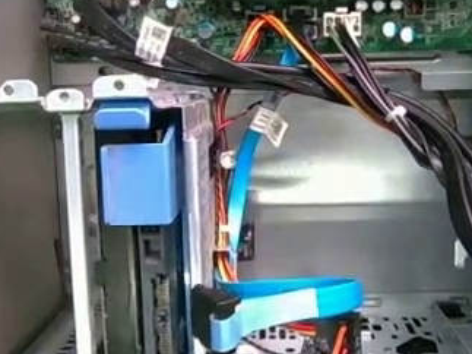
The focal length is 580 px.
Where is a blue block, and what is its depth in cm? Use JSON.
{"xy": [138, 171], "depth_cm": 18.4}
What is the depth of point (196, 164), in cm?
19.5
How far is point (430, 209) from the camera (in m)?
0.336
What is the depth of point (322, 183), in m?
0.339
